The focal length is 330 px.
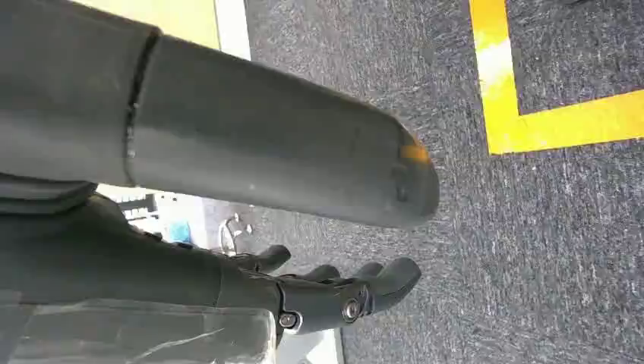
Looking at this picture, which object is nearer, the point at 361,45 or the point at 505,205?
the point at 505,205

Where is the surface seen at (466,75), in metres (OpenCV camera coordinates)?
(0.266, -0.202, 0.604)

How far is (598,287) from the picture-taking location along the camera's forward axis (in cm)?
48.6

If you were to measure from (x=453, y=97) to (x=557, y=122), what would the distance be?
18.9cm

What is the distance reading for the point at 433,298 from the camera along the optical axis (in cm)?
75.3

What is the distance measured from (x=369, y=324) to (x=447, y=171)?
544mm

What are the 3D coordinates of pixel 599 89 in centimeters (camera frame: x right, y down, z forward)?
(38.2, -13.2, 44.8)

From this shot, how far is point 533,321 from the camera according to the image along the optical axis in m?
0.572

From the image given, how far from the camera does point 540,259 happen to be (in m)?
0.546

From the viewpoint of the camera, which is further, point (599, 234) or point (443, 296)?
point (443, 296)

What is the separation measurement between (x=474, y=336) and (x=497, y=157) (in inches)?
14.88

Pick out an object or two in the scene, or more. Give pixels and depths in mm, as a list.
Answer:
- grey carpet (547, 250): 534 mm

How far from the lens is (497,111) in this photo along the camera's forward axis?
56.7cm

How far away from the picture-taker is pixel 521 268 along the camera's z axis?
1.886ft

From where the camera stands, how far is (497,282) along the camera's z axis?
0.615m

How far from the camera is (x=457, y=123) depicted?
0.634m

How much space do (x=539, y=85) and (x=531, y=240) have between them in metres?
0.254
